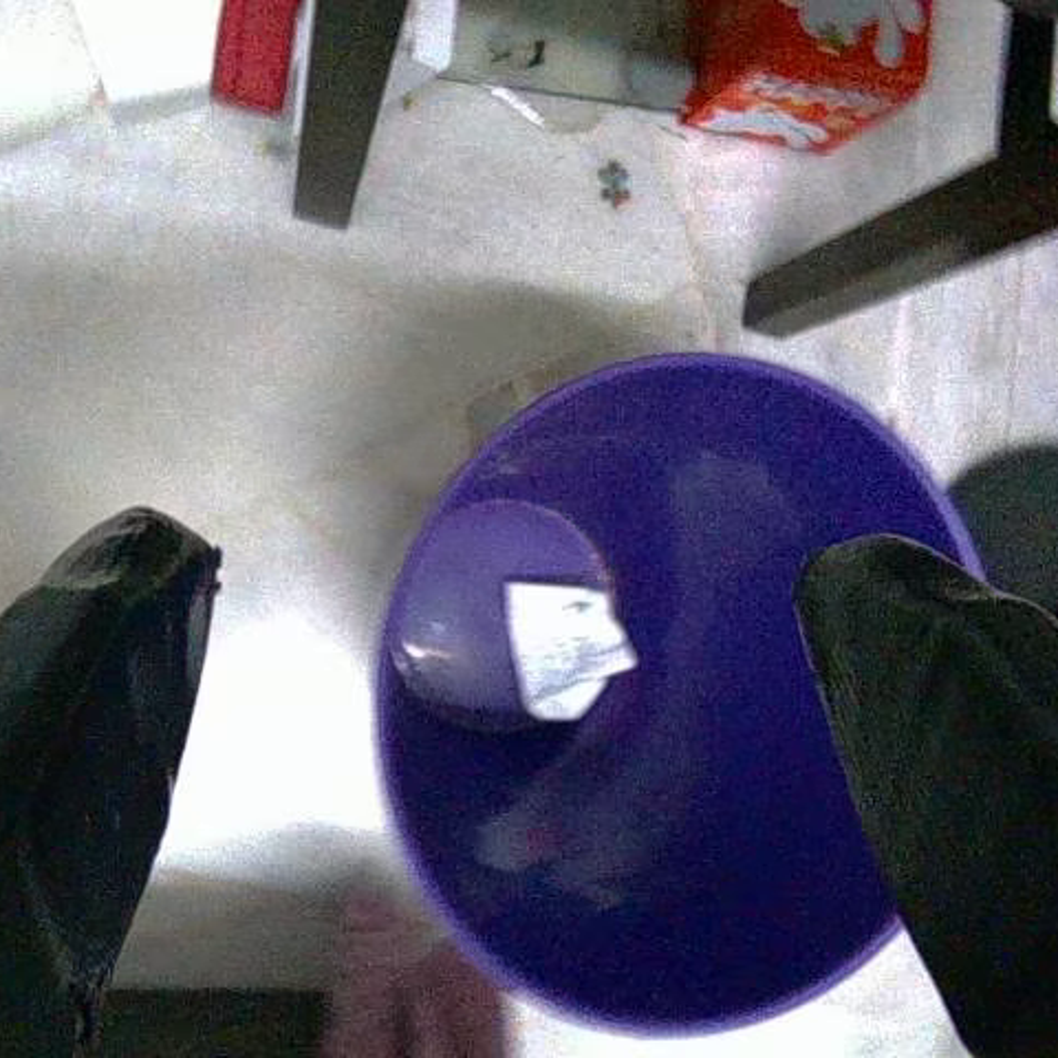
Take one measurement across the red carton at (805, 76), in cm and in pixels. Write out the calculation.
True size ≈ 13.9 cm
Endpoints: (695, 76), (929, 76)
Size in the image = 929 − 695 = 234 px
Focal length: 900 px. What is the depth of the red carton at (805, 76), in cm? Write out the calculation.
Distance from the camera = focal length × true size / size in the image = 900 × 13.9 / 234 = 53.5 cm
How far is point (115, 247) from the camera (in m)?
0.57
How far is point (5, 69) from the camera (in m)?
0.56
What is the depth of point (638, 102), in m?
0.61
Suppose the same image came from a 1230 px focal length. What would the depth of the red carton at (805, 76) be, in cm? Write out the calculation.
Distance from the camera = focal length × true size / size in the image = 1230 × 13.9 / 234 = 73.1 cm
